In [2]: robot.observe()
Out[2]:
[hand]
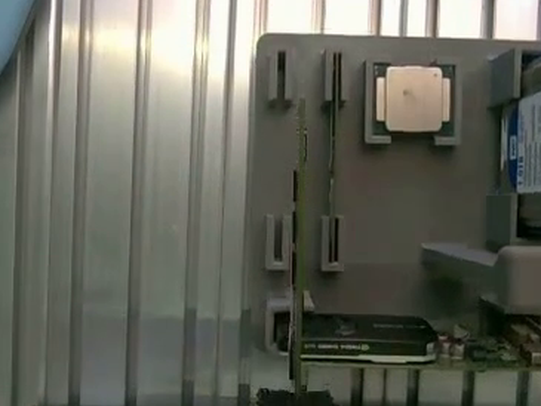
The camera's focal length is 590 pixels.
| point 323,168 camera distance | 400 millimeters |
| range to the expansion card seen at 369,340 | 328 millimeters |
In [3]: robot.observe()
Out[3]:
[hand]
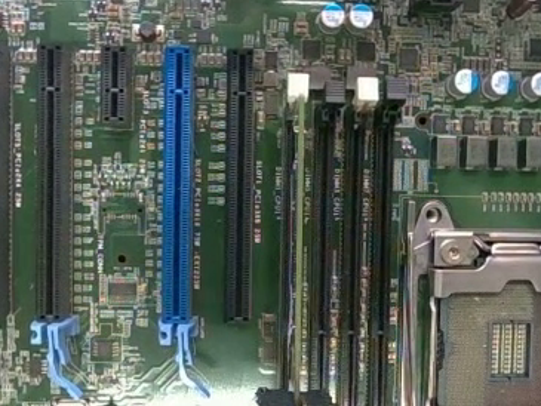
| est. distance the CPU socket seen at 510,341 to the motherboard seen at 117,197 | 145 millimeters |
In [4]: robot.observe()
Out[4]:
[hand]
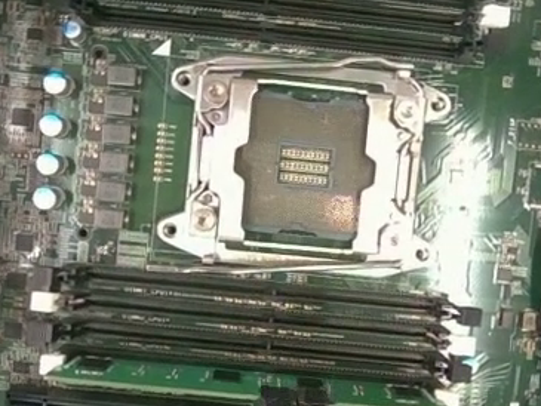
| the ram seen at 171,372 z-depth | 201 millimeters |
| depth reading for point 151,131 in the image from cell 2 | 406 millimeters |
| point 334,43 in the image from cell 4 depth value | 215 millimeters |
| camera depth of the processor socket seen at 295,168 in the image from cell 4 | 215 millimeters |
